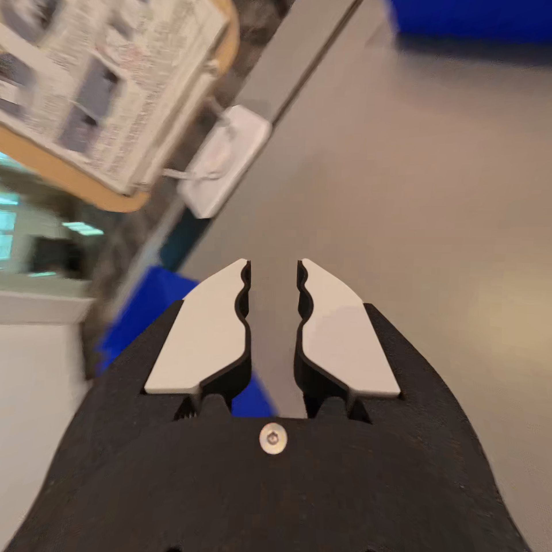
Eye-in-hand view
real distance pixel [529, 391] to pixel [424, 372] = 0.21 m
distance to pixel [43, 391] minus distance to pixel [529, 391] = 2.03 m
pixel [424, 372]/pixel [383, 104] farther from lens = pixel [383, 104]
camera range to pixel [337, 197] = 0.32 m
pixel [408, 61] z distance from camera = 0.30 m
camera range to pixel [184, 317] = 0.09 m
estimated 3D distance, pixel [43, 391] to pixel [383, 104] = 3.32 m
